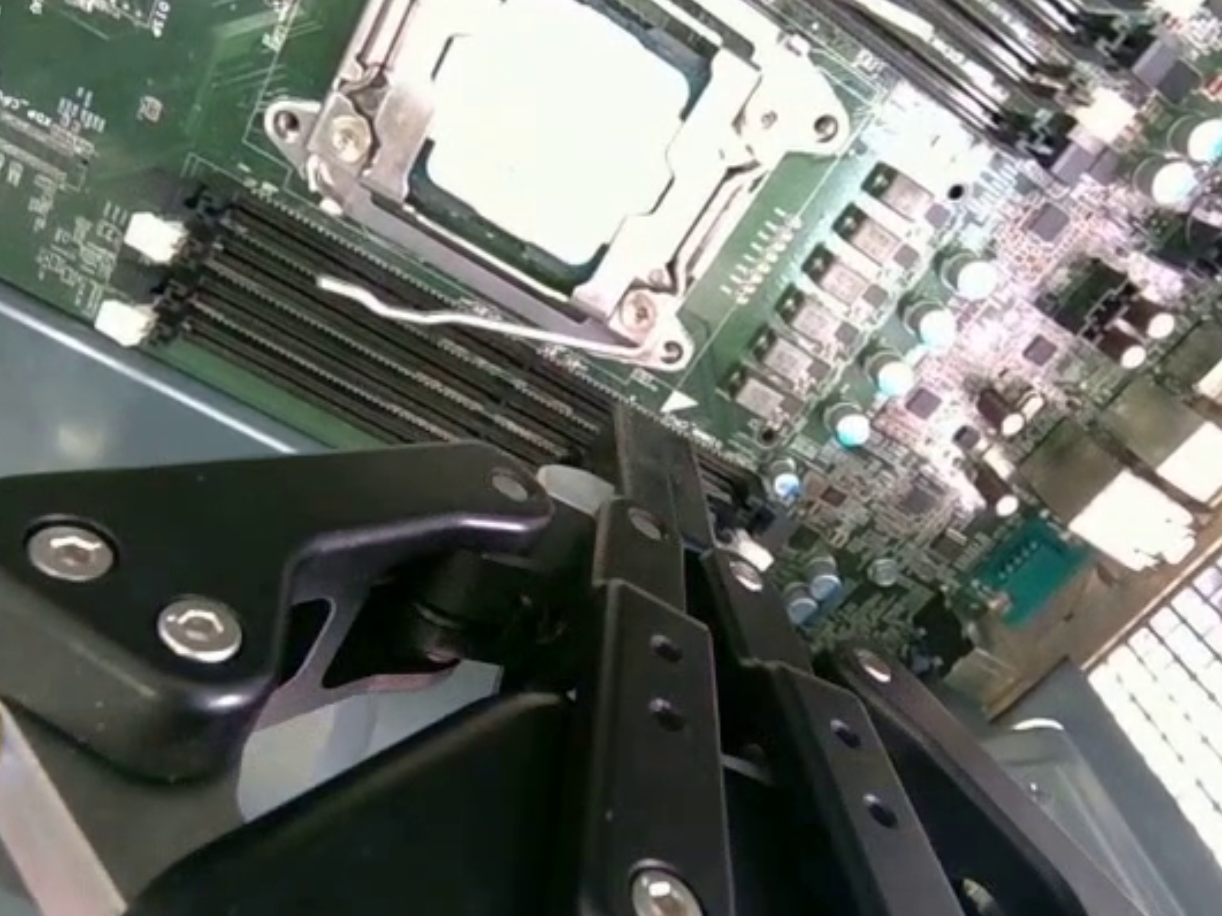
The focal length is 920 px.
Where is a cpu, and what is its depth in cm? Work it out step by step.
Pixel: (541, 104)
Edge pixels: (449, 56), (660, 190)
Span in the image = √((660 - 449)² + (190 - 56)²) = 250 px
Real span ≈ 4.8 cm
Distance = focal length · real span / span in the image = 920 · 4.8 / 250 = 17.7 cm
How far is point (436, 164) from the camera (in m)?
0.18
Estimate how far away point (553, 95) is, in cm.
17.4
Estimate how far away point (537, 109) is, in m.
0.18
